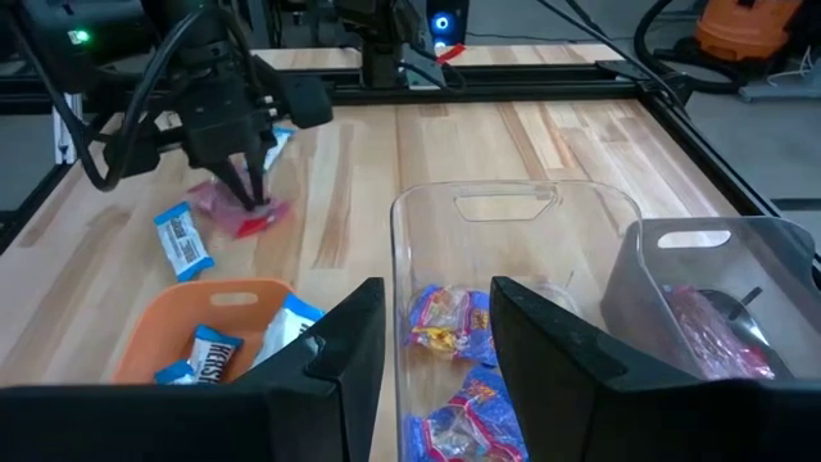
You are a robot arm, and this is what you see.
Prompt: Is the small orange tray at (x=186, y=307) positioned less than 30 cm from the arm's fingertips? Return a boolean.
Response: true

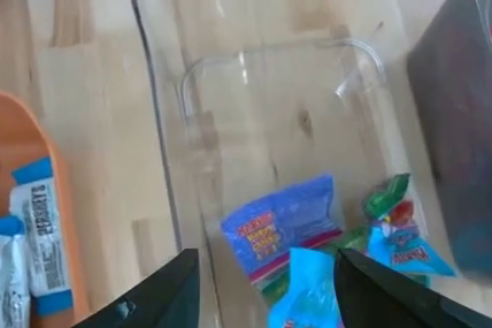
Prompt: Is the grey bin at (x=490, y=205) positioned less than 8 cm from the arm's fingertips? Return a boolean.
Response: false

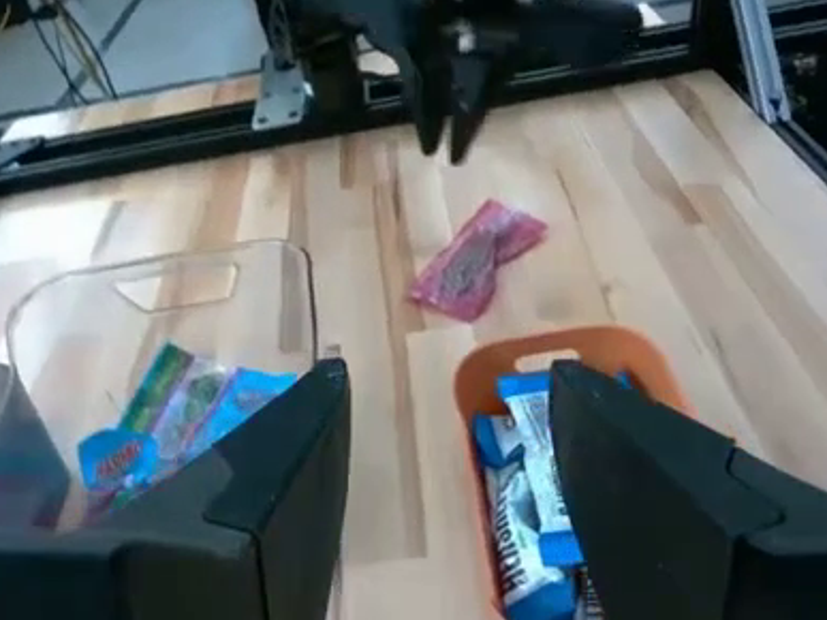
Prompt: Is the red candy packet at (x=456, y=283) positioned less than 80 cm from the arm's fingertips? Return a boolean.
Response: true

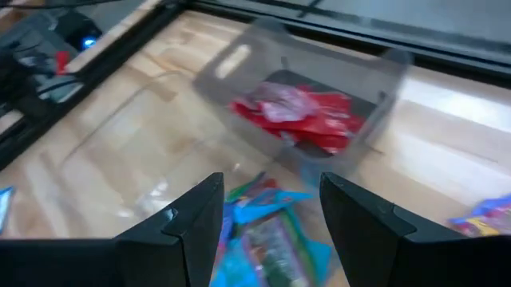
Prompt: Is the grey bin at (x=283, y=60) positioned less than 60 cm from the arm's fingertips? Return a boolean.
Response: true

